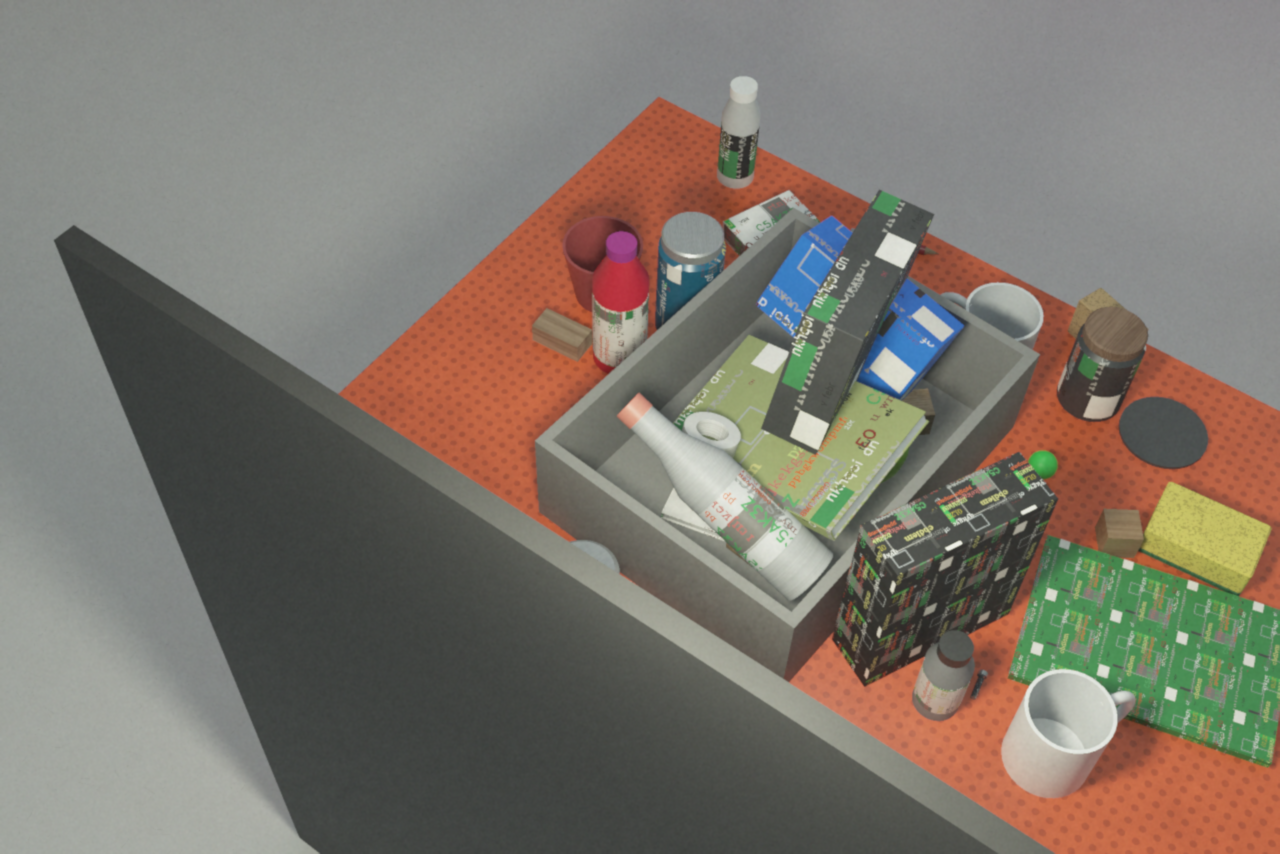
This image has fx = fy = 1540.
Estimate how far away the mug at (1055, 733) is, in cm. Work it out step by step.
Physical size ≈ 11.5 cm
Edge pixels: (1021, 787), (1092, 678)
Size in the image = sqrt((1092 - 1021)^2 + (787 - 678)^2) = 130 px
Distance = focal length * physical size / size in the image = 1540 * 11.5 / 130 = 136.2 cm
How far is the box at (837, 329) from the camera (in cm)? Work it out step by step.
Physical size ≈ 25.0 cm
Edge pixels: (784, 439), (901, 200)
Size in the image = sqrt((901 - 784)^2 + (439 - 200)^2) = 266 px
Distance = focal length * physical size / size in the image = 1540 * 25.0 / 266 = 144.7 cm
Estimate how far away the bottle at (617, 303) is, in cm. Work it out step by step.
Physical size ≈ 5.6 cm
Edge pixels: (592, 303), (648, 303)
Size in the image = 648 - 592 = 56 px
Distance = focal length * physical size / size in the image = 1540 * 5.6 / 56 = 154.0 cm
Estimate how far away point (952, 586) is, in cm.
133.9
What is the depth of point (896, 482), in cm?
155.3
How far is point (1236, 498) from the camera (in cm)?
155.5
